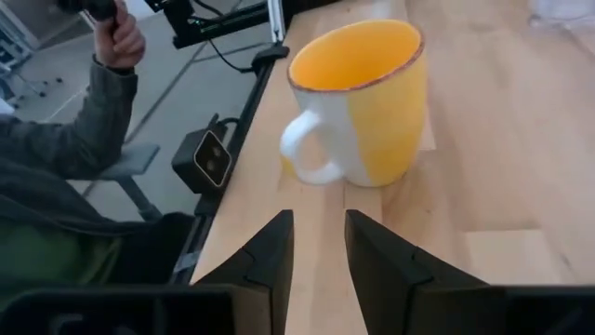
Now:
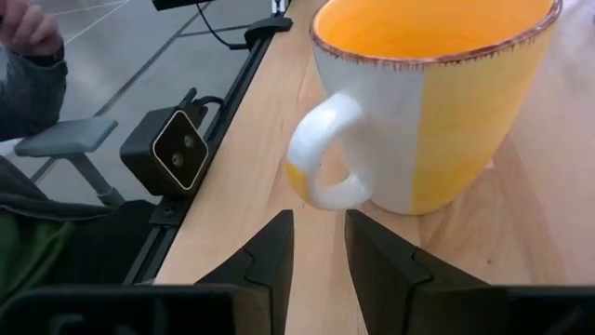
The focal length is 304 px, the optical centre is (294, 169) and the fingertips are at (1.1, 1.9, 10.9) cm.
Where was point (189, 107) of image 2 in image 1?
[215, 127]
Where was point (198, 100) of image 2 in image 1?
[220, 122]
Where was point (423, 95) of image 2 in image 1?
[349, 108]
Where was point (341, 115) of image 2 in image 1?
[308, 123]
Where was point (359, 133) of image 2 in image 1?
[324, 134]
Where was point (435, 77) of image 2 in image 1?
[354, 99]
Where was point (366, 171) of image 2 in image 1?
[334, 157]
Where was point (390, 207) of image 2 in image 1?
[359, 182]
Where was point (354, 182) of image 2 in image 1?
[331, 166]
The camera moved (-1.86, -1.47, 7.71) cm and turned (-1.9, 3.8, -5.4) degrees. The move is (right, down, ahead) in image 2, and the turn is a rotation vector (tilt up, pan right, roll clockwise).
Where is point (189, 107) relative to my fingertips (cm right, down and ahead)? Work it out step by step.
Match in image 1: (215, 127)
Lens distortion: small
Without the rotation = (215, 127) rotated by (1.9, -3.8, 5.4) degrees = (198, 107)
Parallax in x = 198 - 189 = 9 px, too small to triangulate
Depth ~ 22.7 cm
Right of the camera = (x - centre x) * depth / focal length = (189 - 294) * 22.7 / 304 = -7.8 cm
Down from the camera = (y - centre y) * depth / focal length = (107 - 169) * 22.7 / 304 = -4.6 cm
From the fingertips = (right, down, depth) - fingertips = (-7.8, -4.6, 22.7) - (1.1, 1.9, 10.9) = (-8.9, -6.5, 11.8) cm
Would closing now pinch that exact spot? no
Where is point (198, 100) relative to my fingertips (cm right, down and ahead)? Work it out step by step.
Match in image 1: (220, 122)
Lens distortion: small
Without the rotation = (220, 122) rotated by (1.9, -3.8, 5.4) degrees = (203, 103)
Parallax in x = 203 - 198 = 5 px, too small to triangulate
Depth ~ 24.5 cm
Right of the camera = (x - centre x) * depth / focal length = (198 - 294) * 24.5 / 304 = -7.7 cm
Down from the camera = (y - centre y) * depth / focal length = (100 - 169) * 24.5 / 304 = -5.6 cm
From the fingertips = (right, down, depth) - fingertips = (-7.7, -5.6, 24.5) - (1.1, 1.9, 10.9) = (-8.8, -7.5, 13.6) cm
Would closing now pinch that exact spot? no
